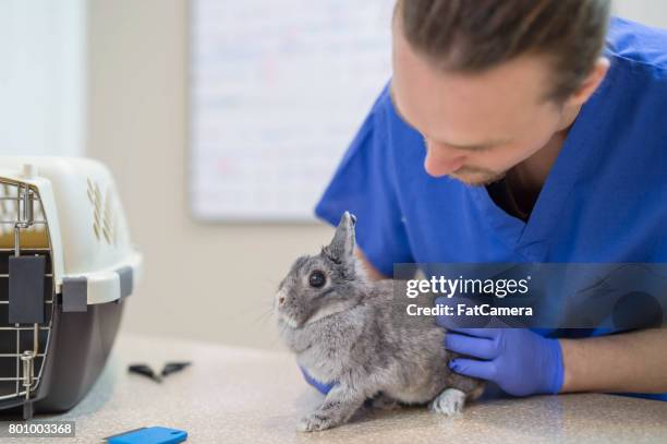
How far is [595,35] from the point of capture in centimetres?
74

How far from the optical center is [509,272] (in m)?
1.03

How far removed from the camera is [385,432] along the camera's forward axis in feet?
2.79

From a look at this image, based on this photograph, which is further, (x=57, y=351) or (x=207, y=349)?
(x=207, y=349)

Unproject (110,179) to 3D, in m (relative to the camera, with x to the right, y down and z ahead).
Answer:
(-0.42, -0.08, 1.18)

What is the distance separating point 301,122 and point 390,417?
1.48 metres

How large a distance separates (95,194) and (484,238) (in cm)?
64

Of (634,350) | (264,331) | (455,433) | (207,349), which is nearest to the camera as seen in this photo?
(455,433)

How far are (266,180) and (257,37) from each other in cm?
51

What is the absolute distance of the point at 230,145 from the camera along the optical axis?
91.0 inches

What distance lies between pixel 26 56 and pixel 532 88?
2071 mm

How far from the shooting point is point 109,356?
122 centimetres

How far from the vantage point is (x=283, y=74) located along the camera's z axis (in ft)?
7.40

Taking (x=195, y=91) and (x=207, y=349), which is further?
(x=195, y=91)

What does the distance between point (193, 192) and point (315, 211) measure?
116 cm

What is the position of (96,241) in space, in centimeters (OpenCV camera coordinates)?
(-36, 3, 97)

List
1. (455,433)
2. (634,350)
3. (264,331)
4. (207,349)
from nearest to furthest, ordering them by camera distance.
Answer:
1. (455,433)
2. (634,350)
3. (207,349)
4. (264,331)

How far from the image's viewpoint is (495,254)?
41.4 inches

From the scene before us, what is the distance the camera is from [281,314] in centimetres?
89

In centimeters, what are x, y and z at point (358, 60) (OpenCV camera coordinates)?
(8, -55, 215)

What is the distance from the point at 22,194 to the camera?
0.88 m

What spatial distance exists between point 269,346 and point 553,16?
1.71m

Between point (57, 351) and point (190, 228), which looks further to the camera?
point (190, 228)
